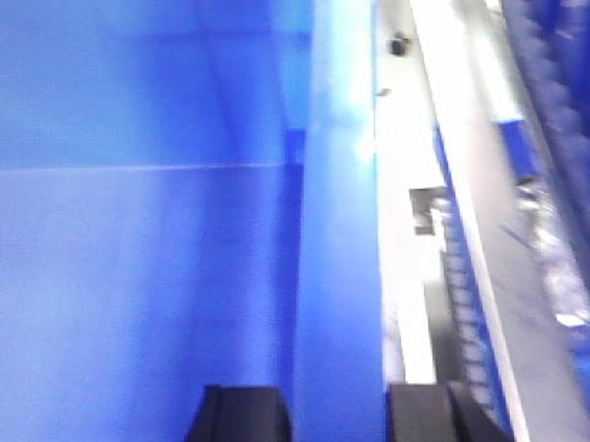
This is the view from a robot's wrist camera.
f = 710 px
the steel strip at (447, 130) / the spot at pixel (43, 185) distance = 0.30 m.
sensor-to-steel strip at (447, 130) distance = 0.52 m.
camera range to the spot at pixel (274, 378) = 0.34 m.
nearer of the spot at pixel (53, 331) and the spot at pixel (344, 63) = The spot at pixel (344, 63).
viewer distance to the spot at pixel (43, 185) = 0.33 m.
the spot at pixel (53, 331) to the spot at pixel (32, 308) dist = 0.02 m.
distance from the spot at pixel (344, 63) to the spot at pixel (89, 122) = 0.17 m.
